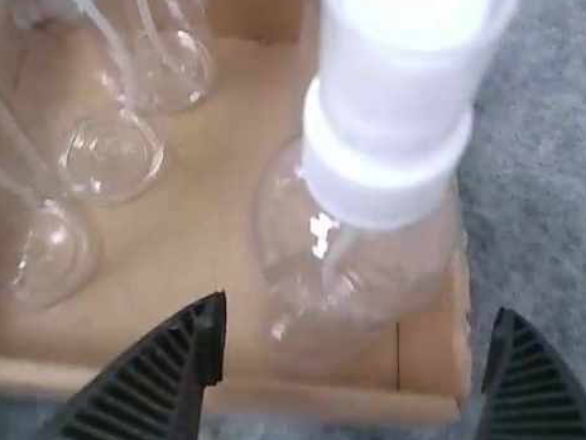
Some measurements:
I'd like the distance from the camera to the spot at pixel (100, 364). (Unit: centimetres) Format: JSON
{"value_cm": 18.1}
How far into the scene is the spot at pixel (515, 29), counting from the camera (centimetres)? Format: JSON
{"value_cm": 25.4}
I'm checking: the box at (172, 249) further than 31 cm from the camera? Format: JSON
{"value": false}
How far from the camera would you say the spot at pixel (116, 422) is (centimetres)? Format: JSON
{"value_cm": 9.6}
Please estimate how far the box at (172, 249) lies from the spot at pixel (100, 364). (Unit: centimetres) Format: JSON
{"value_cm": 4.4}
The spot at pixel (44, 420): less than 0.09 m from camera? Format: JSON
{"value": false}
